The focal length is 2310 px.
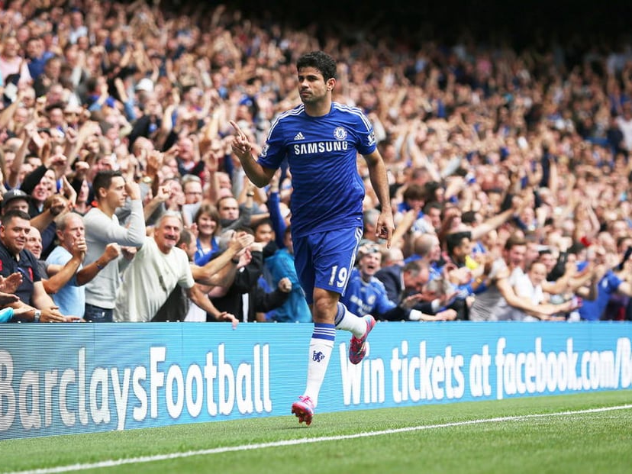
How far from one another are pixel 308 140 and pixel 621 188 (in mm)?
33063

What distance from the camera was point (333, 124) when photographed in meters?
16.8

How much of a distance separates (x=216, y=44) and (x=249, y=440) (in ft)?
94.8

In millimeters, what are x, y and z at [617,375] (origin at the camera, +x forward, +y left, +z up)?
(30484, -3971, -1822)

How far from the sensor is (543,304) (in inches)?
1198

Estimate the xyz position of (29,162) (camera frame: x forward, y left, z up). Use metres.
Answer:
(22.72, 2.82, 0.74)

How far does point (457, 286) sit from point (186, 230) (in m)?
5.83

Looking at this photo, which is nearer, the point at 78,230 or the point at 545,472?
the point at 545,472

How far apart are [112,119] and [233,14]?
84.5ft

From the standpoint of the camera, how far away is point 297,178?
16.9 metres

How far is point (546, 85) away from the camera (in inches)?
2505

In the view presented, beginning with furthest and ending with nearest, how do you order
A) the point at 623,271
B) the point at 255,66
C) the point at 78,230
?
the point at 255,66, the point at 623,271, the point at 78,230

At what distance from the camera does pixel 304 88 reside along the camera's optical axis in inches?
645

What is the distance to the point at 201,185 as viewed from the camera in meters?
26.3

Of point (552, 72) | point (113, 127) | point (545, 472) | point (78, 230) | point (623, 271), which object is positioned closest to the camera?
point (545, 472)

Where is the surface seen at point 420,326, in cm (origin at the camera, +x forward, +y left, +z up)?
(2439, -110, -94)

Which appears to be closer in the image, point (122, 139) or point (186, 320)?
point (186, 320)

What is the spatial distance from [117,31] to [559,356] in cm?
1197

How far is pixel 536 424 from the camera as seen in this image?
17125 mm

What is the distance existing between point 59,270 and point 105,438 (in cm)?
434

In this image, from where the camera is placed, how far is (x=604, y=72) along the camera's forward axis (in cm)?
6631

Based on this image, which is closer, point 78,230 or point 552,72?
point 78,230

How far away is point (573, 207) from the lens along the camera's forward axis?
42.9m
